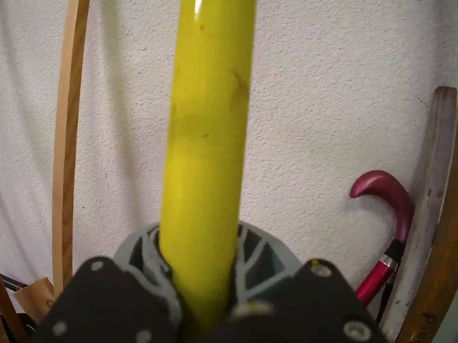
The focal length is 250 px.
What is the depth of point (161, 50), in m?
0.291
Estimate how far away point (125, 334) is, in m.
0.053
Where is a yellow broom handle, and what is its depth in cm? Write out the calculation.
Location: (216, 17)
Edges: (170, 112), (246, 119)
Span in pixels = √((246 - 170)² + (119 - 112)²) = 76 px
True span ≈ 2.7 cm
Depth = focal length · true span / span in pixels = 250 · 2.7 / 76 = 8.9 cm
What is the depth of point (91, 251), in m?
0.419
